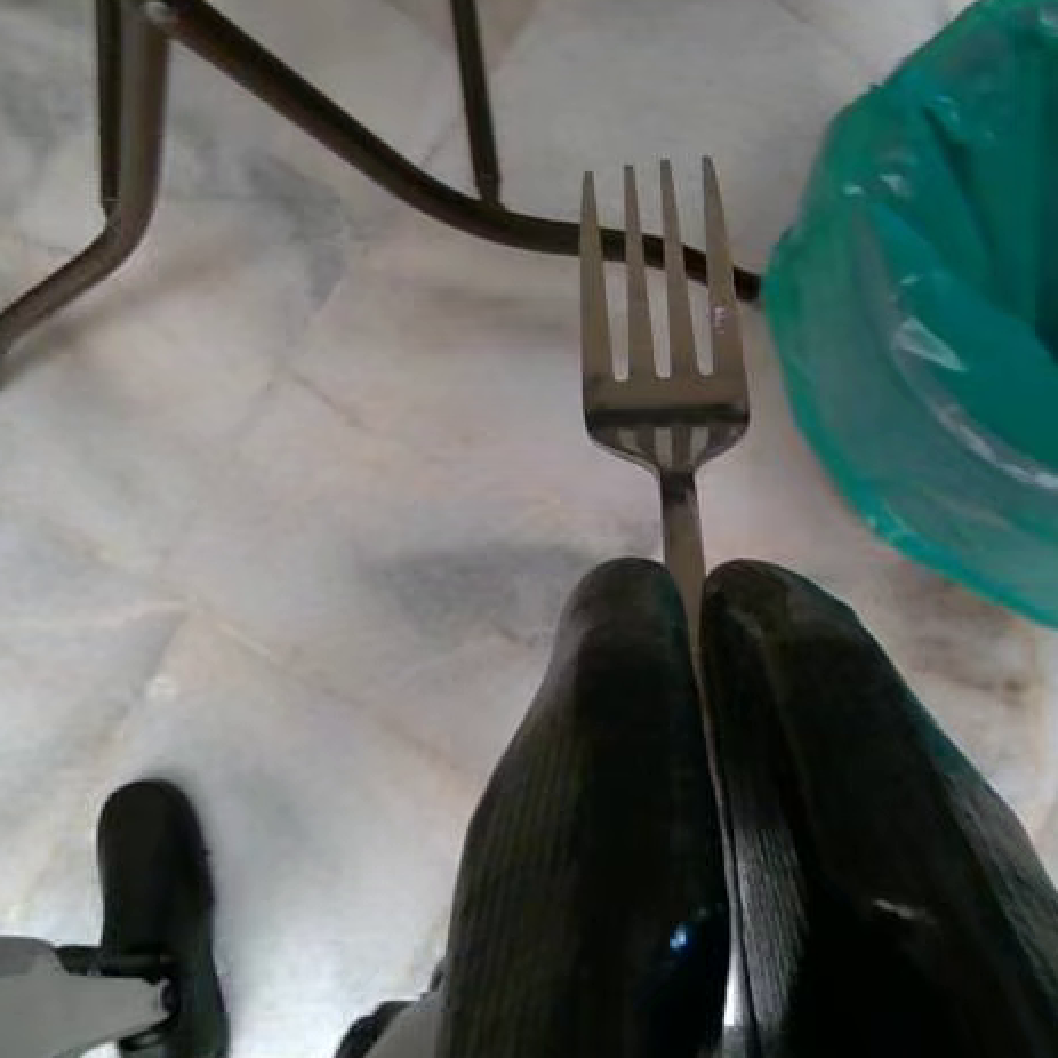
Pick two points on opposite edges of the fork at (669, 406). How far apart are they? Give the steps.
Actual size ≈ 2.3 cm
Edges: (586, 414), (745, 399)
Apparent size = √((745 - 586)² + (414 - 399)²) = 160 px
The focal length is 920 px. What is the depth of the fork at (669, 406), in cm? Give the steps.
Distance from the camera = focal length · actual size / apparent size = 920 · 2.3 / 160 = 13.2 cm
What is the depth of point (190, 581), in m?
0.68
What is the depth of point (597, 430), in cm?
13.5
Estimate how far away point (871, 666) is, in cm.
7.2
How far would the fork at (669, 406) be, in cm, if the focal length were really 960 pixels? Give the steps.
Distance from the camera = focal length · actual size / apparent size = 960 · 2.3 / 160 = 13.8 cm
